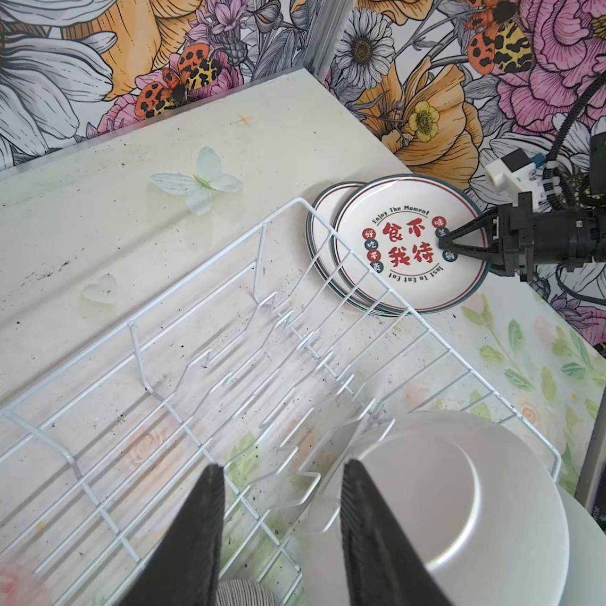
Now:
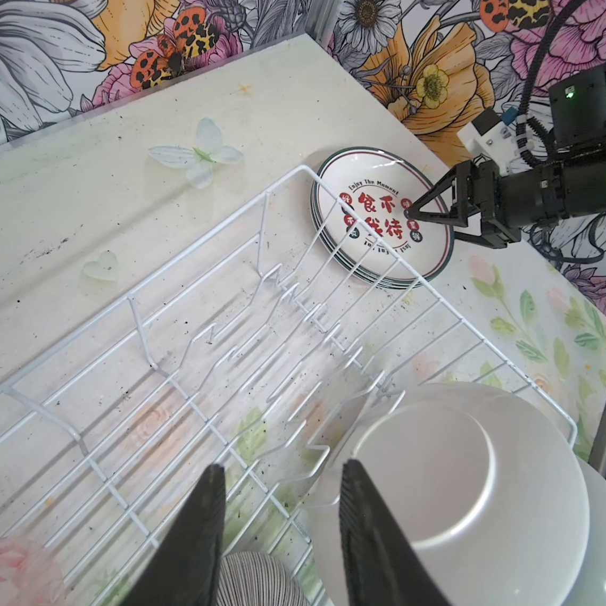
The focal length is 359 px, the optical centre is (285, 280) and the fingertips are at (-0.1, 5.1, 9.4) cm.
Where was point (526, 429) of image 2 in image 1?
[511, 459]
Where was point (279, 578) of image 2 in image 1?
out of view
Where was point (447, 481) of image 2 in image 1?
[435, 509]
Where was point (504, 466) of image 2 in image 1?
[489, 496]
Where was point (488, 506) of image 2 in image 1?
[473, 534]
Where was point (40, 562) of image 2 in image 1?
[30, 588]
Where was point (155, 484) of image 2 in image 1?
[147, 509]
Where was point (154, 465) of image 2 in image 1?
[146, 489]
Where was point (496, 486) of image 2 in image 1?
[481, 514]
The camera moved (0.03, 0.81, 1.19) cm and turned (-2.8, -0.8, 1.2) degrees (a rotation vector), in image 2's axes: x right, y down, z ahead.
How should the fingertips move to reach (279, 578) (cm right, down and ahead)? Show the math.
Same point in image 1: out of view, so can't triangulate
Depth by eye ≈ 25.5 cm
Right of the camera ≈ -0.4 cm
Down from the camera ≈ 19.9 cm
From the fingertips = (right, down, depth) - fingertips = (-0.4, 19.9, 25.5) - (-0.1, 5.1, 9.4) = (-0.3, 14.8, 16.1) cm
Between the fingers? no
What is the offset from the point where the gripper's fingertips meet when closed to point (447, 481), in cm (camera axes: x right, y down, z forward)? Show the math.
Same point in image 1: (435, 509)
Lens distortion: small
Corrected for the turn = (435, 509) rotated by (2.8, 0.8, -1.2) degrees = (441, 483)
Parallax in x = 441 - 447 = -6 px, too small to triangulate
Depth by eye ≈ 24.1 cm
Right of the camera ≈ 10.9 cm
Down from the camera ≈ 12.7 cm
From the fingertips = (right, down, depth) - fingertips = (10.9, 12.7, 24.1) - (-0.1, 5.1, 9.4) = (11.0, 7.6, 14.7) cm
Between the fingers? no
